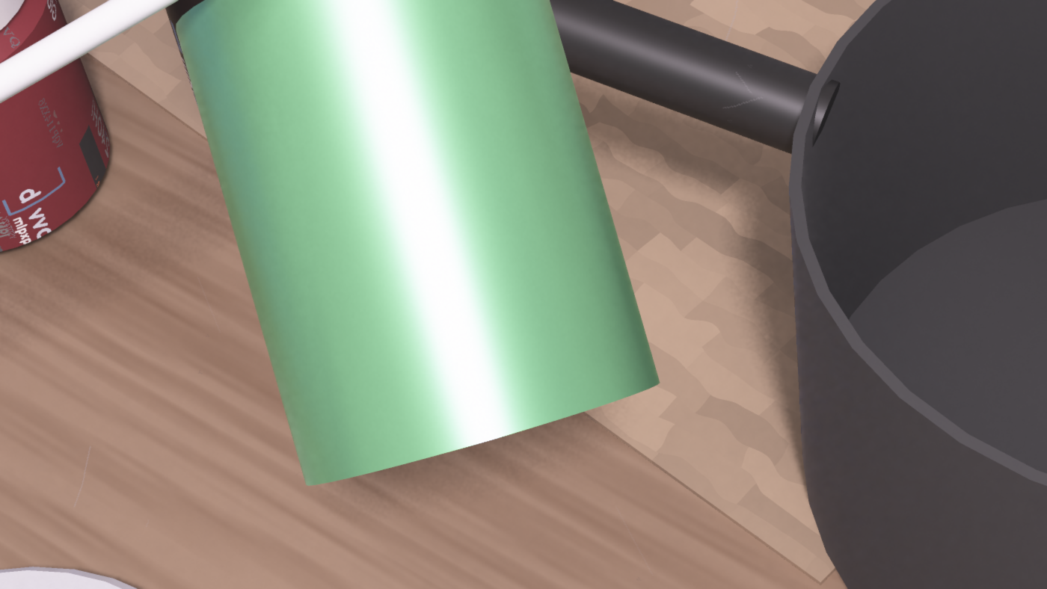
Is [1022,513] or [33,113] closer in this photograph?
[1022,513]

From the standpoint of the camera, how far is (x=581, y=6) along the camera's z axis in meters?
0.54

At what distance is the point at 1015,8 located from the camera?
1.880 feet

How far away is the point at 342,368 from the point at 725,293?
0.28 meters

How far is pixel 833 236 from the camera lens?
0.57 m

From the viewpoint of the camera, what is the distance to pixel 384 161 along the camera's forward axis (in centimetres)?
36.8

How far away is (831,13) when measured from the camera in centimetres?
70.4

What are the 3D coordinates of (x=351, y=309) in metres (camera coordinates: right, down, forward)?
(-0.031, 0.003, 0.371)

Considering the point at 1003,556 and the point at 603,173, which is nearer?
the point at 1003,556

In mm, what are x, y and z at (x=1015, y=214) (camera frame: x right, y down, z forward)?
(151, -25, 634)

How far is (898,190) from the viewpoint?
1.970ft

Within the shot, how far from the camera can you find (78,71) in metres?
0.66

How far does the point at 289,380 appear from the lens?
1.269 feet

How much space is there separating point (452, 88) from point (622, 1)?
0.36 meters

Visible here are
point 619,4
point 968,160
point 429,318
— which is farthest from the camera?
point 968,160

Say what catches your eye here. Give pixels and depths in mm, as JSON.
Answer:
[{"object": "mug", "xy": [415, 221], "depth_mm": 368}]

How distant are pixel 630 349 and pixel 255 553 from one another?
237 mm

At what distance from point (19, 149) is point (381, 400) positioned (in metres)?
0.31
